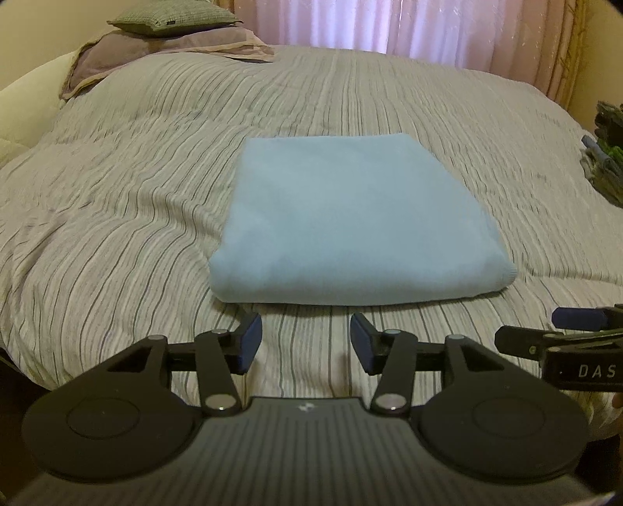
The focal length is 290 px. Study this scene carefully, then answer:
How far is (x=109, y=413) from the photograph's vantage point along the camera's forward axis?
47mm

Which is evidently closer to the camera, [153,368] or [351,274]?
[153,368]

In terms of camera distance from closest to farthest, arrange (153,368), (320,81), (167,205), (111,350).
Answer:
(153,368), (111,350), (167,205), (320,81)

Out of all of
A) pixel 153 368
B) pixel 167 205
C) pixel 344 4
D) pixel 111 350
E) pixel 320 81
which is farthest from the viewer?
pixel 344 4

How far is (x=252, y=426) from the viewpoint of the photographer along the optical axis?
0.174 ft

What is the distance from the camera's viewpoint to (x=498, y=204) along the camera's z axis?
0.372 m

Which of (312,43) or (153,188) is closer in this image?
(153,188)

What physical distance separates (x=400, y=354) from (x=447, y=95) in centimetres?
92.0

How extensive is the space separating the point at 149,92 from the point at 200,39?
0.403 metres

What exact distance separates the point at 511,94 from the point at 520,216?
88.8cm

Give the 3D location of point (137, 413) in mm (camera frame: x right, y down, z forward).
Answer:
(-38, 37, 50)

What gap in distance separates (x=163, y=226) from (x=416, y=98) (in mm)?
713

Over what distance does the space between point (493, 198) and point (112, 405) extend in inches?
19.32

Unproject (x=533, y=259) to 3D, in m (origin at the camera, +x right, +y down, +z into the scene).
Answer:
(0.302, 0.013, 0.297)

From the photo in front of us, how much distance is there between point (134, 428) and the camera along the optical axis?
45 mm

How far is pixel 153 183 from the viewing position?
0.346 m

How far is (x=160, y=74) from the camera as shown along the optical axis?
51.8 centimetres

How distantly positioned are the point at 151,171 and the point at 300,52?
973 mm

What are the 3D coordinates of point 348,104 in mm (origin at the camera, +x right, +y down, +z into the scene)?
(96, -332, 599)

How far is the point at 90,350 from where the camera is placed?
17.6 cm

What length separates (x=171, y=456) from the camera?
0.040 m

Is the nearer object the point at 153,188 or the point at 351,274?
the point at 351,274

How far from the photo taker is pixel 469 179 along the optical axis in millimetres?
415
